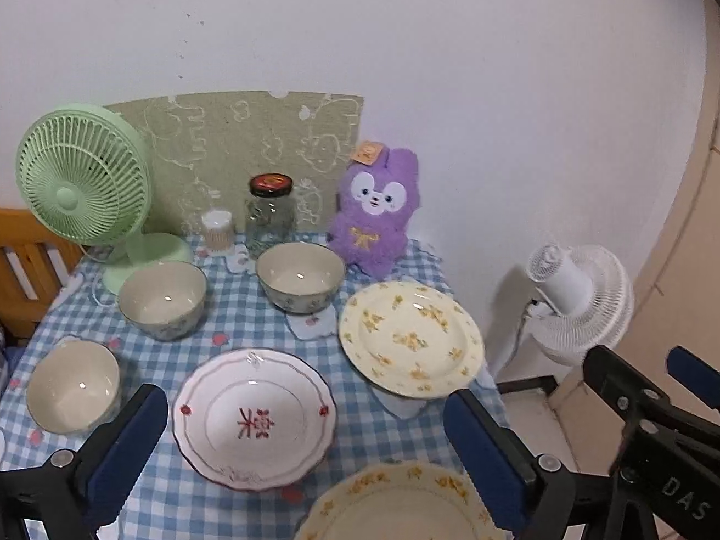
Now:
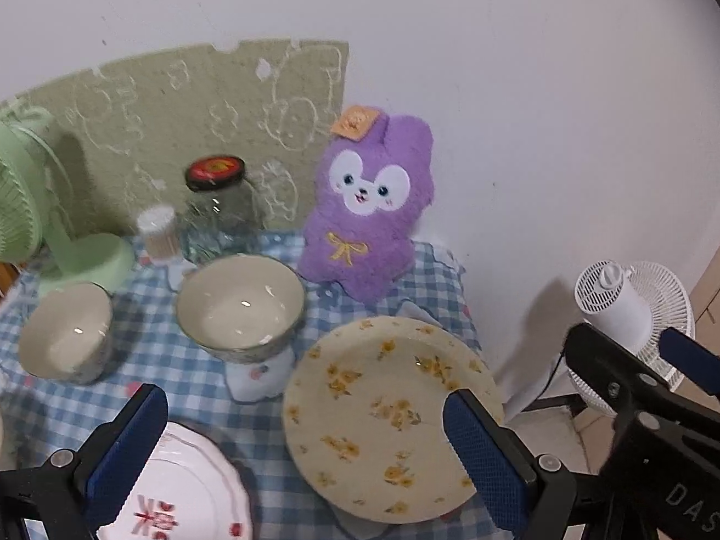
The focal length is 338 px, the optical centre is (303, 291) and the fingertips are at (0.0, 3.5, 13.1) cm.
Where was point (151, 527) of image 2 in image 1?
[253, 429]
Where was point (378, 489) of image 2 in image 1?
[409, 380]
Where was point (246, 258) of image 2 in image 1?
[298, 244]
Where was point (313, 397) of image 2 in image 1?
[356, 329]
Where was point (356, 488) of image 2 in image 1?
[396, 379]
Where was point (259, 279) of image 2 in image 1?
[309, 257]
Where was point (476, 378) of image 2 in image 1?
[459, 318]
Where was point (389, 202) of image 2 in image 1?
[393, 206]
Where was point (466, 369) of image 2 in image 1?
[452, 311]
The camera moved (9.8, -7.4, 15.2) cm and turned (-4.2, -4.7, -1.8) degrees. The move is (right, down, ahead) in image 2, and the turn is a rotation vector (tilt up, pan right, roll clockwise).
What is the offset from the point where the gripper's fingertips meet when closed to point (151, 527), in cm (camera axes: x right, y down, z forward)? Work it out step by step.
In image 1: (253, 429)
Lens distortion: too large to triangulate
Estimated depth ≈ 21.5 cm
Right of the camera ≈ -13.0 cm
Down from the camera ≈ 20.1 cm
Offset = (right, down, depth) − fingertips = (-13.0, 20.1, 21.5) − (0.0, 3.5, 13.1) = (-13.0, 16.6, 8.4) cm
Between the fingers? no
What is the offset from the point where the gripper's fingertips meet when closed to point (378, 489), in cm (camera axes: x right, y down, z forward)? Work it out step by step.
In image 1: (409, 380)
Lens distortion: too large to triangulate
Estimated depth ≈ 23.2 cm
Right of the camera ≈ 6.0 cm
Down from the camera ≈ 15.8 cm
Offset = (right, down, depth) − fingertips = (6.0, 15.8, 23.2) − (0.0, 3.5, 13.1) = (6.0, 12.3, 10.1) cm
Between the fingers? no
